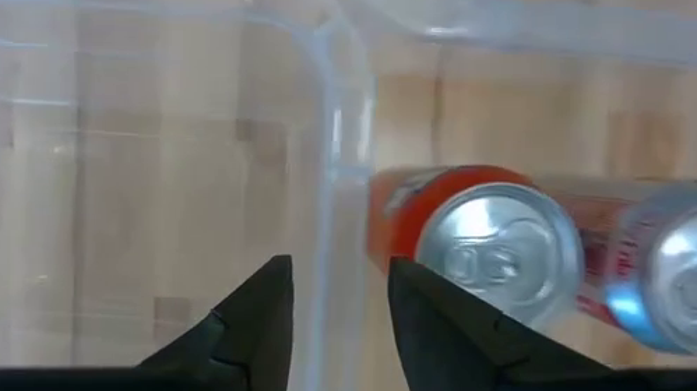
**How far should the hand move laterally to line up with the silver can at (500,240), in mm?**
54 mm right

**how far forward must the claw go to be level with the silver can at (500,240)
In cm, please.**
around 3.6 cm

